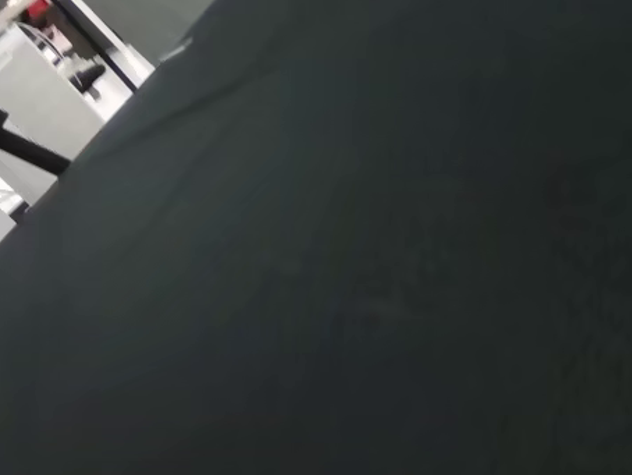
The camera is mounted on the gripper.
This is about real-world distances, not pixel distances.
- measured distance the spot at pixel [269, 31] to the spot at pixel [323, 279]: 37.6 cm.
- measured distance the spot at pixel [180, 64] to the spot at pixel [280, 309]: 50.3 cm.
- measured distance the spot at pixel [177, 191] to the spot at pixel [155, 123]: 17.9 cm.
- the spot at pixel [177, 191] distance to camera: 49.7 cm.
- the spot at pixel [155, 123] depth from viewpoint: 65.9 cm.
- closest to lens, the spot at pixel [148, 17] or the spot at pixel [280, 309]: The spot at pixel [280, 309].
- depth of the spot at pixel [323, 279]: 31.2 cm.
- the spot at pixel [269, 31] range from camera: 64.4 cm.
